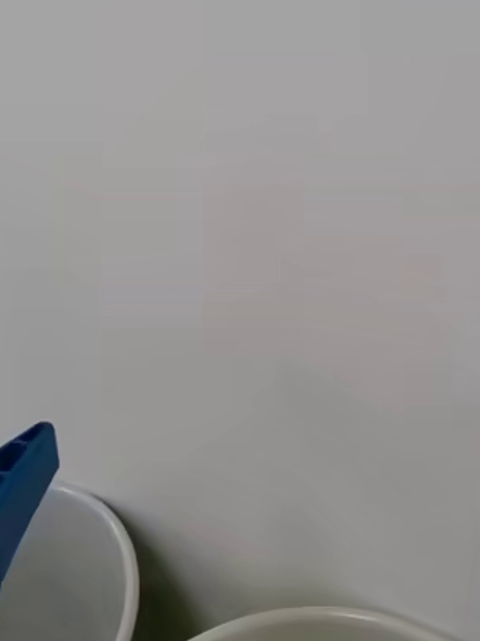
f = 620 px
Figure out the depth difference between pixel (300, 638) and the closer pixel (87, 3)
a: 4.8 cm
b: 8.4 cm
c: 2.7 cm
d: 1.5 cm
a
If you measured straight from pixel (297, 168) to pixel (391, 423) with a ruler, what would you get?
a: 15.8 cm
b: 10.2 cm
b
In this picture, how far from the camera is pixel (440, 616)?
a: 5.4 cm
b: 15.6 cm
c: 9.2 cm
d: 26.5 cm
d
